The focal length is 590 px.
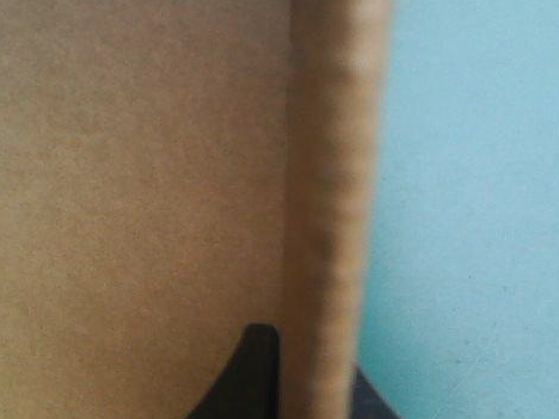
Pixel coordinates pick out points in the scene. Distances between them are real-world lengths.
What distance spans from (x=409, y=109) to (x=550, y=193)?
80 mm

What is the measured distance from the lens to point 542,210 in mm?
284

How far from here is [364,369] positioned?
10.95 inches

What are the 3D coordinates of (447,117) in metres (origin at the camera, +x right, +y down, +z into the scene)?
(0.085, -0.047, 0.299)

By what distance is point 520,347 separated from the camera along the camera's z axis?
0.894 ft

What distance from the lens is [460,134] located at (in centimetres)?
29.7

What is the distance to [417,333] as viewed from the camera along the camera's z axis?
27.9 centimetres

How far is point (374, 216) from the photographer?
0.293 meters

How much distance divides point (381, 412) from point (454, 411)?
20.6 cm

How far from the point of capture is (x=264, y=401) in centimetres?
8.9

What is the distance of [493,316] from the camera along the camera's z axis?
0.277 metres

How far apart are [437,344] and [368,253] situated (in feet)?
0.174

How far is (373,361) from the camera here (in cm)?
27.9

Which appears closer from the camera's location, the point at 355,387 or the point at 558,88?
the point at 355,387

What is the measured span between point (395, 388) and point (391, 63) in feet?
0.536

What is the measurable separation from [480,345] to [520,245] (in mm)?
51

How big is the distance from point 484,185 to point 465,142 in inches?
0.93

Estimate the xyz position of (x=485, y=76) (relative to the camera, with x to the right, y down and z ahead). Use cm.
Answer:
(10.5, -6.7, 30.1)

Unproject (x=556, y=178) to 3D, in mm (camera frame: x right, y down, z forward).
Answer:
(134, -15, 287)

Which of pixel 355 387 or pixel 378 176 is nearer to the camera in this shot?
pixel 355 387
